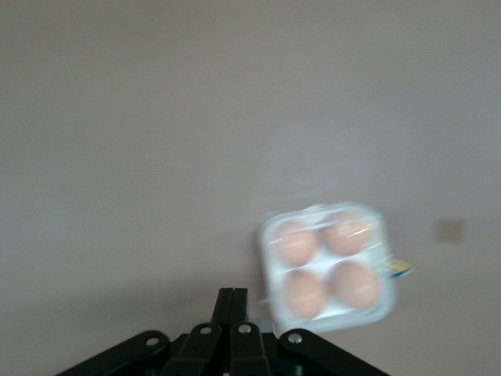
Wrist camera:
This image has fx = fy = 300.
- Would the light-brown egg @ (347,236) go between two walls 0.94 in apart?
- No
